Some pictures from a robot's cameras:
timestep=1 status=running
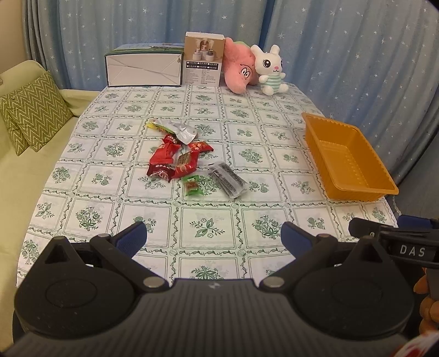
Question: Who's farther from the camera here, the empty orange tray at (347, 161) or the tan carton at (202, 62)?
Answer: The tan carton

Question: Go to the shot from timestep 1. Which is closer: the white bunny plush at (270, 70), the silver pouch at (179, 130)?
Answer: The silver pouch

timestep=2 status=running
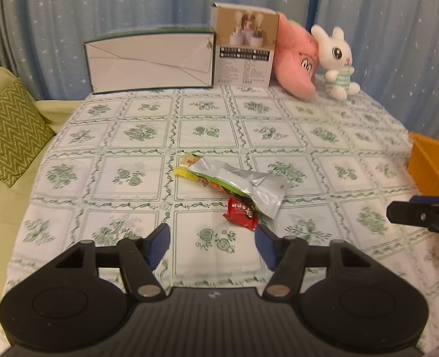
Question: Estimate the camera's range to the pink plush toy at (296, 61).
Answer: 442 millimetres

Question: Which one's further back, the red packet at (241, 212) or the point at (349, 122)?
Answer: The point at (349, 122)

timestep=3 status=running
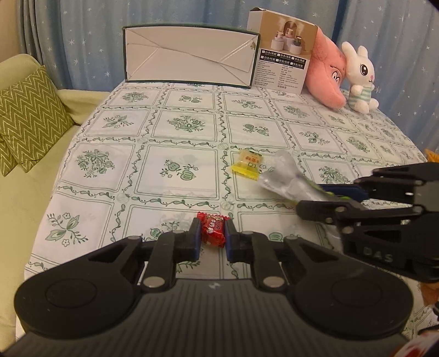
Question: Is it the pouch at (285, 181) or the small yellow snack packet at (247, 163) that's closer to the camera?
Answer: The pouch

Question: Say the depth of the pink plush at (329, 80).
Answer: 401 millimetres

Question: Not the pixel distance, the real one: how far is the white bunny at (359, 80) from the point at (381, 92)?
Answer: 434 millimetres

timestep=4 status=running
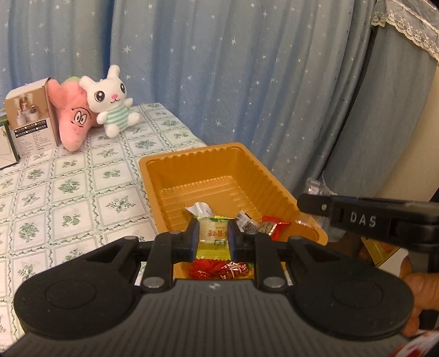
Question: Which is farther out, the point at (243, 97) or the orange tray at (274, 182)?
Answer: The point at (243, 97)

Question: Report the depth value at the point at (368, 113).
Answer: 786 millimetres

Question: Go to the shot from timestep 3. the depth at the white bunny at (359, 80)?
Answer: 390 millimetres

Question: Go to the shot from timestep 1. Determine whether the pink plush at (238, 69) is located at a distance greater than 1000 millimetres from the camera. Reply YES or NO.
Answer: NO

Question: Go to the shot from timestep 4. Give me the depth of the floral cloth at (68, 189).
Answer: 344 millimetres

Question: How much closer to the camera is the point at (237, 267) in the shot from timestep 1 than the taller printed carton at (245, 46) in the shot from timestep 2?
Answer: 131 millimetres

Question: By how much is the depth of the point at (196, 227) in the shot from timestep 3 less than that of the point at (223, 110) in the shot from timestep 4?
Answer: 773 millimetres

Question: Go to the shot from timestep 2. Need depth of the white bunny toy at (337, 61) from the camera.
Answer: 421 millimetres

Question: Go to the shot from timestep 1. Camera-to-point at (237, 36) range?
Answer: 750 millimetres

